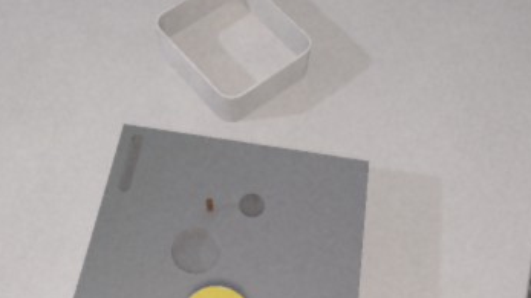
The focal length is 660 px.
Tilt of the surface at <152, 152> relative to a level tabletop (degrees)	0 deg
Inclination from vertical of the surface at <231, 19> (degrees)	90 deg
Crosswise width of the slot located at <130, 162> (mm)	8 mm
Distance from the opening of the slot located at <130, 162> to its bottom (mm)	11 mm
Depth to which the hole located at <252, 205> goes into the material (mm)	21 mm
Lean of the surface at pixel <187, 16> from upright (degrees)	1 deg
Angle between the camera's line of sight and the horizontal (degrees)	61 deg
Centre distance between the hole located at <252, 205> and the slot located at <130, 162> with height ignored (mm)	91 mm
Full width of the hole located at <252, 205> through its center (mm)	18 mm
